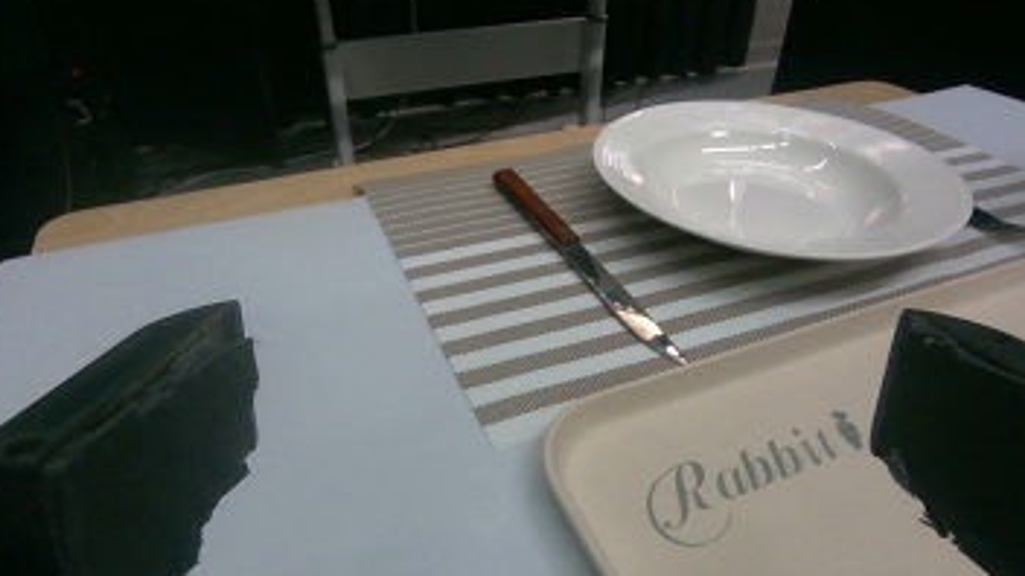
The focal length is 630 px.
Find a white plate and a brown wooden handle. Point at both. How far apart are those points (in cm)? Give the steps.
White plate: at (778, 181), depth ≈ 42.2 cm
Brown wooden handle: at (513, 187), depth ≈ 40.9 cm
Gap across the image ≈ 17.8 cm
Depth gap = 42.2 − 40.9 = 1.3 cm
Total distance = √(gap across the image² + depth gap²) = √(17.8² + 1.3²) = 17.8 cm
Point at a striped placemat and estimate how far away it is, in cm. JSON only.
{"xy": [540, 350], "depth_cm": 29.6}
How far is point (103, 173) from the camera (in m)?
1.500
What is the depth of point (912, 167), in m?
0.387
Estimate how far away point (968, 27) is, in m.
1.004
